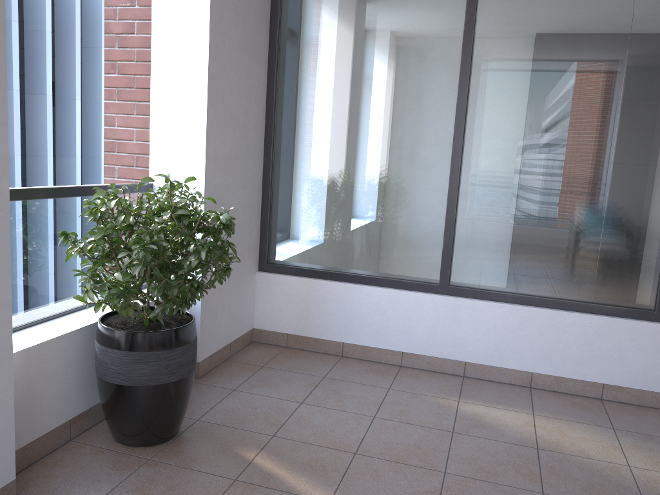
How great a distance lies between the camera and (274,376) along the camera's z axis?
3408 mm

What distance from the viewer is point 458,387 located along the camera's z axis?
344 cm

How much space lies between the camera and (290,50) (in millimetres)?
3724

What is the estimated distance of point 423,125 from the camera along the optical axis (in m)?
3.54

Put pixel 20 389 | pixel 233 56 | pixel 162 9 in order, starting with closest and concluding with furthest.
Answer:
pixel 20 389, pixel 162 9, pixel 233 56

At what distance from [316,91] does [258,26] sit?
529 mm

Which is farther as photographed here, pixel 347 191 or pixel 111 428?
pixel 347 191

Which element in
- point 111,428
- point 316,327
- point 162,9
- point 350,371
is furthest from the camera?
point 316,327

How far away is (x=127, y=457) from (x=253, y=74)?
231 centimetres

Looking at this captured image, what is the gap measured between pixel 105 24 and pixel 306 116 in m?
1.29

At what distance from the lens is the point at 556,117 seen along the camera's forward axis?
131 inches

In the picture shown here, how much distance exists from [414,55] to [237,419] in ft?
7.71

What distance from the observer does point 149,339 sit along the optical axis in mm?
2376

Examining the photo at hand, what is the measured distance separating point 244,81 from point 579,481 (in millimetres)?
2754

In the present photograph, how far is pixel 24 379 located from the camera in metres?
2.24

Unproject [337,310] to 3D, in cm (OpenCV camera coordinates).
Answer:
(5, 42, 380)

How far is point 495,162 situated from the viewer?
3.45 meters

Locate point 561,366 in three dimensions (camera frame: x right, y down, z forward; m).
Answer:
(1.39, 0.71, 3.43)

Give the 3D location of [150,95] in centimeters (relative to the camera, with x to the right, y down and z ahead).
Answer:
(-99, -84, 315)

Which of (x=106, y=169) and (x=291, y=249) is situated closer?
(x=106, y=169)

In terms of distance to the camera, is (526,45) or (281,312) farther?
(281,312)

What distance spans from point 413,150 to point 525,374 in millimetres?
1544

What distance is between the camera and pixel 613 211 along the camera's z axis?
3296 millimetres
